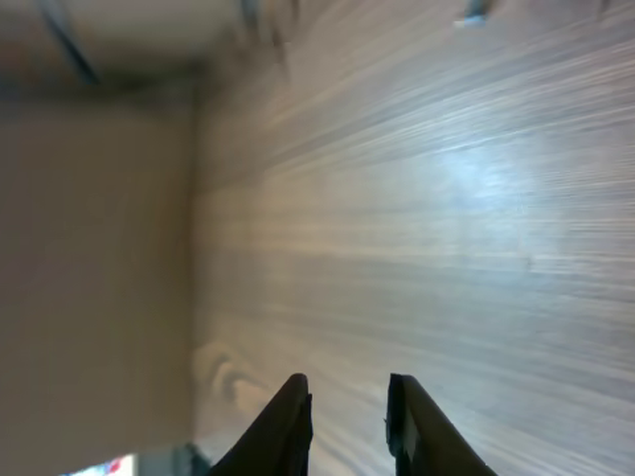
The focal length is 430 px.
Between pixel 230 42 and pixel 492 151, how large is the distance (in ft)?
1.82

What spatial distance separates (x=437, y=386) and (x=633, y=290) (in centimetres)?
19.0

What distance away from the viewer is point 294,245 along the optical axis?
58.0cm

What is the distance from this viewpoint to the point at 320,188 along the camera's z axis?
530mm

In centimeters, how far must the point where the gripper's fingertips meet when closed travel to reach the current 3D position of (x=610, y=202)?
25.8

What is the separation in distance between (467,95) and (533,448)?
0.29 m

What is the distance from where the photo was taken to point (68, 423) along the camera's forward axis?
0.79m

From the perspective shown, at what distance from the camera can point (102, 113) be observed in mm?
814

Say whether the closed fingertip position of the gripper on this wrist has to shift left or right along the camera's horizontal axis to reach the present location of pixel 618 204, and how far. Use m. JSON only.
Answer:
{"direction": "right", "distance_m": 0.187}

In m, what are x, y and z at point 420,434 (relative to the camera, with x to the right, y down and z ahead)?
(0.016, 0.030, 0.065)

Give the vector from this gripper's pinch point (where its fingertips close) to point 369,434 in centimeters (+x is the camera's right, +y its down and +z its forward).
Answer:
(5.0, 17.9, 36.8)

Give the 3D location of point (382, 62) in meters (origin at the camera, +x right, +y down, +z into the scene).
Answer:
(0.068, -0.181, 0.438)

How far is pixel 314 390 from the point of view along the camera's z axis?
54.7 centimetres

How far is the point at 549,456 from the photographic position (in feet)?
0.98

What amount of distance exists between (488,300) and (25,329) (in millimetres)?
761

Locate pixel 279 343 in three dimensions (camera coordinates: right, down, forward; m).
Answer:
(-0.052, 0.150, 0.617)

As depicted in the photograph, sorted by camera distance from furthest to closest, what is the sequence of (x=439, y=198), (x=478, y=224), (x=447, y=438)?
(x=439, y=198)
(x=478, y=224)
(x=447, y=438)

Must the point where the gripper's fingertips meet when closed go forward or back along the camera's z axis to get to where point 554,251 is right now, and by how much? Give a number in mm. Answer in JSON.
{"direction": "forward", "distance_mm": 201}

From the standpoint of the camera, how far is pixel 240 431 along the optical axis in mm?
730

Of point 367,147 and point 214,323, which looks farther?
point 214,323

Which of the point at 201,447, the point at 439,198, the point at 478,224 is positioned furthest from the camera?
the point at 201,447

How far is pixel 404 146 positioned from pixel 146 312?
2.146 feet

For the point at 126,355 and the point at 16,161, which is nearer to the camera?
the point at 16,161

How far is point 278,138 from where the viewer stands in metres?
0.61

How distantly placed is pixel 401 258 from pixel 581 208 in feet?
0.58

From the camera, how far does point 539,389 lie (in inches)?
12.04

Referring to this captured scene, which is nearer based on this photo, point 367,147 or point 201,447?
point 367,147
